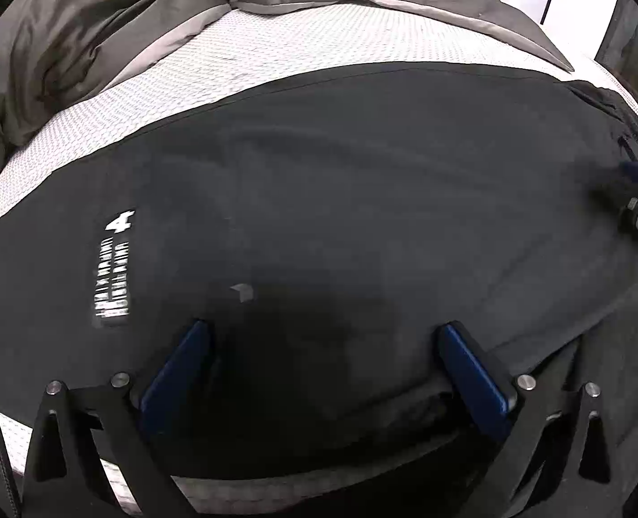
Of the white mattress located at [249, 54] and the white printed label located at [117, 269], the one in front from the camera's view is the white printed label.
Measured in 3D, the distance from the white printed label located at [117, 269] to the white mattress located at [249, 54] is 243 millimeters.
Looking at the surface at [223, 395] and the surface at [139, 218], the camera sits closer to the surface at [223, 395].
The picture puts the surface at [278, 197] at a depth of 128 millimeters.
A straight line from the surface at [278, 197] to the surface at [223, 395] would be 93 millimeters long.
